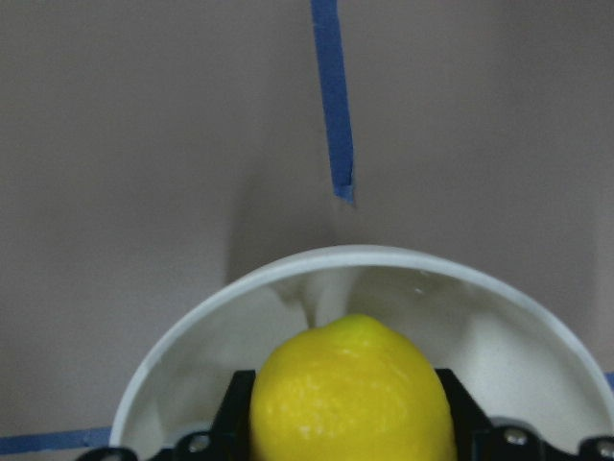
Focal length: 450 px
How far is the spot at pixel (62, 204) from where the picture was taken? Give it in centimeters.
18.8 cm.

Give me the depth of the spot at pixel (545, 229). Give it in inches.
It's 7.2 in away.

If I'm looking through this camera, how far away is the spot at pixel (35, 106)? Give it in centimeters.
17.9 cm from the camera.

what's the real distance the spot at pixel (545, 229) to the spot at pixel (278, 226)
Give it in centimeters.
Straight line: 10.9 cm.

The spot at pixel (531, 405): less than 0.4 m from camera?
yes

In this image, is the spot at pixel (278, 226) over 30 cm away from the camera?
no

